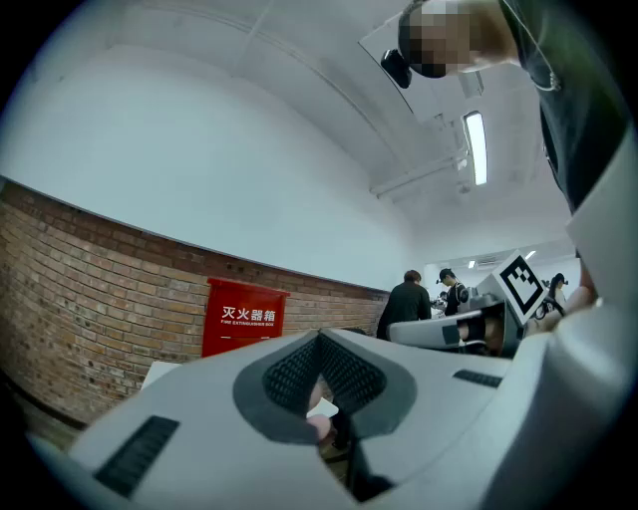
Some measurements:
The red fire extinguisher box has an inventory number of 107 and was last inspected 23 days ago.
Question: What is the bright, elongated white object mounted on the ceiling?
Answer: A light fixture.

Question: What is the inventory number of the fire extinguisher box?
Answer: The inventory number of the fire extinguisher box is 107.

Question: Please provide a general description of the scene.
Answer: The photo shows an indoor space seen through a wide-angle lens, with pale gripper jaws with dark textured inner surfaces in the foreground. A curved-looking wall of brick and white surfacing extends along the left, with a red item bearing white lettering against it. Several people are present, including one standing close by at the upper right and others in the background.

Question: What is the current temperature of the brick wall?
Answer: The photo cannot show that.

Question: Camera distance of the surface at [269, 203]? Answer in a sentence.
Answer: The surface at [269, 203] sits about 94.6 cm away.

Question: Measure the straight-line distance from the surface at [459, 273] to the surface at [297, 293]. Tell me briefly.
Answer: 372.1 cm or so.

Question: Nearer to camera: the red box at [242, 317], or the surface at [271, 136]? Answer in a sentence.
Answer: The red box at [242, 317] is closer.

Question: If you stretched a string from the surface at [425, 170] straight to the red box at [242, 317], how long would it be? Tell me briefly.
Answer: Estimated: 219.1 cm.

